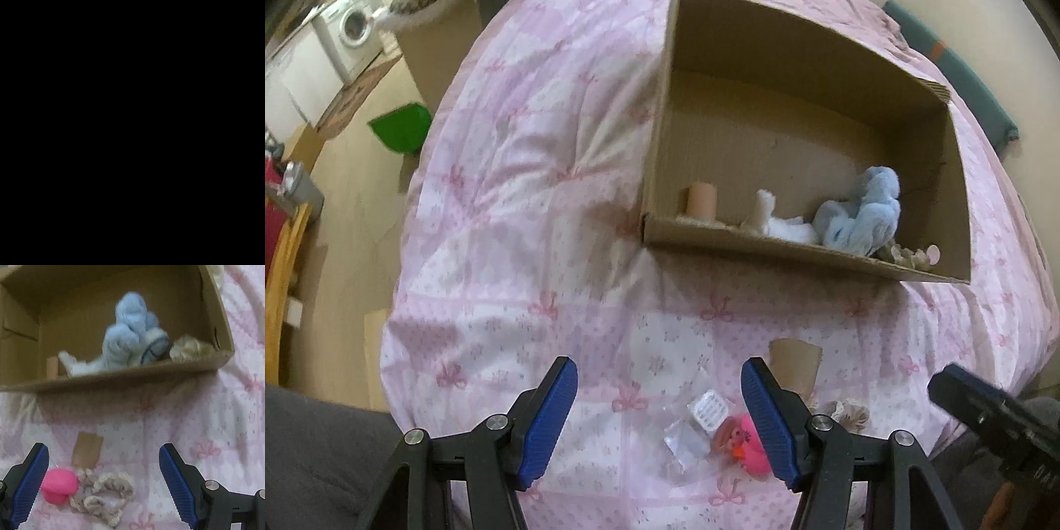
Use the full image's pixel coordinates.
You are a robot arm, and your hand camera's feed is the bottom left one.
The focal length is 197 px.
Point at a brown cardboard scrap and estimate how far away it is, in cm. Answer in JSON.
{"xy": [87, 449], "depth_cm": 23.2}
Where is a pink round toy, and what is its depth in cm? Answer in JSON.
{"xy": [59, 484], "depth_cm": 19.5}
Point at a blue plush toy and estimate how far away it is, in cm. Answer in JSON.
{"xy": [129, 334], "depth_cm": 18.7}
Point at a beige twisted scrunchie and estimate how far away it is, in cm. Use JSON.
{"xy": [103, 494], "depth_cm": 19.4}
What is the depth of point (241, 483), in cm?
13.6
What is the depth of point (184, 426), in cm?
19.2
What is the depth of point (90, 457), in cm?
22.6
